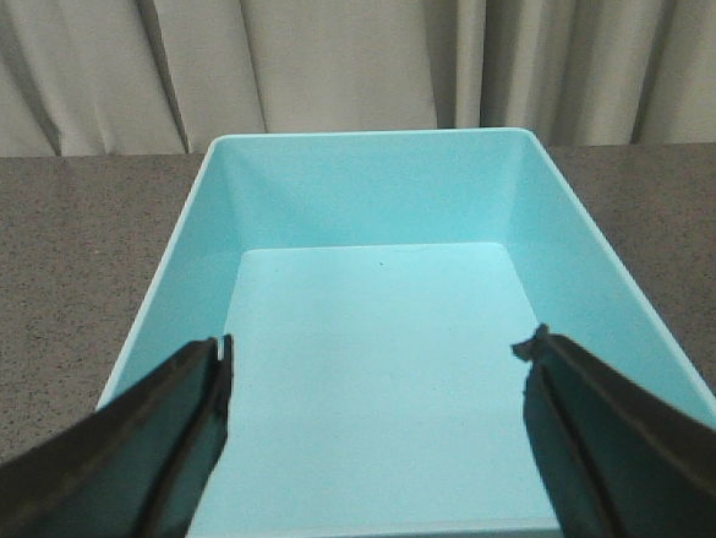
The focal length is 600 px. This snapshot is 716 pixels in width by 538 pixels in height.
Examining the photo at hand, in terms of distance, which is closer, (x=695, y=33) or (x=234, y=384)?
(x=234, y=384)

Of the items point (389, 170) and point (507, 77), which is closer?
point (389, 170)

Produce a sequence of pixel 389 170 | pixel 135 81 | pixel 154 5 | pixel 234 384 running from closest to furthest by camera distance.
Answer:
pixel 234 384
pixel 389 170
pixel 154 5
pixel 135 81

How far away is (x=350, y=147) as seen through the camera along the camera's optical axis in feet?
1.48

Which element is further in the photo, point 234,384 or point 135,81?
point 135,81

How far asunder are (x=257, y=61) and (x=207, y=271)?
0.30 metres

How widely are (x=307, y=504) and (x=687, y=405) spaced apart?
0.608ft

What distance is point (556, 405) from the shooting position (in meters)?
0.10

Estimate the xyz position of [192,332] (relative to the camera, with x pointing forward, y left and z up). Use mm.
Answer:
(353, 95, -37)

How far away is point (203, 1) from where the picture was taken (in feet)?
1.81

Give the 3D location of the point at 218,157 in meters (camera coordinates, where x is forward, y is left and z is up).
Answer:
(0.437, 0.102, 0.081)

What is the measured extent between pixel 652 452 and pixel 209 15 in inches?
22.75

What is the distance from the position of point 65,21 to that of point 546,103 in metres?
0.51

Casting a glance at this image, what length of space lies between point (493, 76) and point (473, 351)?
372mm

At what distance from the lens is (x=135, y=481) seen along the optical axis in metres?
0.08

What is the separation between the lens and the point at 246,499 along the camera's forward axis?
0.32 m

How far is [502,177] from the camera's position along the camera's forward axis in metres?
0.47

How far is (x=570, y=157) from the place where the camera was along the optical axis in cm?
63.9

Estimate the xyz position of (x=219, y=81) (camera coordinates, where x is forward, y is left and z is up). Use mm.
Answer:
(601, 139, 189)

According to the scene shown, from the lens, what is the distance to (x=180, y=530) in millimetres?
96

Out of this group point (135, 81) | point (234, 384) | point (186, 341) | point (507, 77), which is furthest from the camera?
point (507, 77)

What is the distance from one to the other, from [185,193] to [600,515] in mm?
552

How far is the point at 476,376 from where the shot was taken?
0.38 metres
